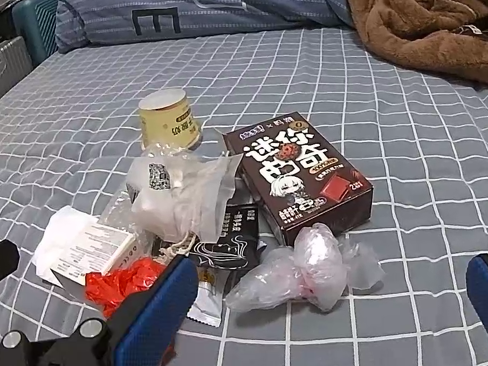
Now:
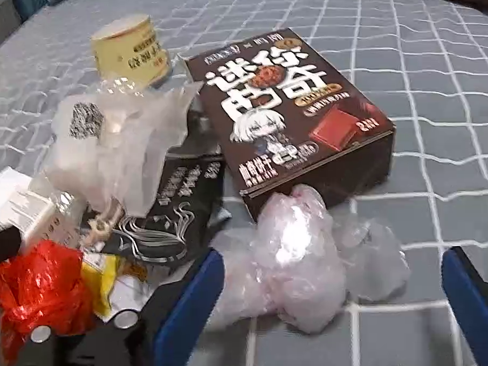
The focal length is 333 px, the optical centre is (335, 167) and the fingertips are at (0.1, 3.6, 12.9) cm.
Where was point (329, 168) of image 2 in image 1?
[333, 213]
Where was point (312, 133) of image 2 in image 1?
[322, 191]
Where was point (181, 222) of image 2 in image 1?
[239, 247]
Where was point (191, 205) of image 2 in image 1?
[243, 236]
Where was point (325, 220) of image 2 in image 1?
[335, 242]
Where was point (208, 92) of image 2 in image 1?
[247, 161]
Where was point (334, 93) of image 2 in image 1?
[333, 164]
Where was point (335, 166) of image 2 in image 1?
[336, 212]
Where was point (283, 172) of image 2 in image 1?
[306, 215]
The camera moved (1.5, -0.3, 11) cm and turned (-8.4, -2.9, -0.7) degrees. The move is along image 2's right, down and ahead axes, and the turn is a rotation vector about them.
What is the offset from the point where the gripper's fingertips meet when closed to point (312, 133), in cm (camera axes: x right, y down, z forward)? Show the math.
Same point in image 1: (322, 191)
Lens distortion: small
With the camera's turn undone = (322, 191) rotated by (8.4, 2.9, 0.7) degrees = (339, 142)
Parallax in x = 339 - 312 = 27 px
Pixels from centre = 339 - 335 = 4 px
Depth = (focal length * move right - pixels from centre * move ahead) / parallax = (333 * 1.5 - 4 * 11) / 27 = (499.5 - 44) / 27 = 455.5 / 27 = 16.9 cm
Right of the camera = (x - centre x) * depth / focal length = (312 - 335) * 16.9 / 333 = -1.2 cm
Down from the camera = (y - centre y) * depth / focal length = (133 - 167) * 16.9 / 333 = -1.7 cm
From the fingertips = (right, down, depth) - fingertips = (-1.2, -1.7, 16.9) - (0.1, 3.6, 12.9) = (-1.3, -5.3, 4.0) cm
Between the fingers? no
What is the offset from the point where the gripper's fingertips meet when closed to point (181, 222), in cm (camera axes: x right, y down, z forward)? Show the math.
Same point in image 1: (239, 247)
Lens distortion: too large to triangulate
Depth by eye ~ 16.1 cm
Right of the camera ~ -8.2 cm
Down from the camera ~ 2.9 cm
From the fingertips = (right, down, depth) - fingertips = (-8.2, 2.9, 16.1) - (0.1, 3.6, 12.9) = (-8.3, -0.7, 3.2) cm
Between the fingers? no
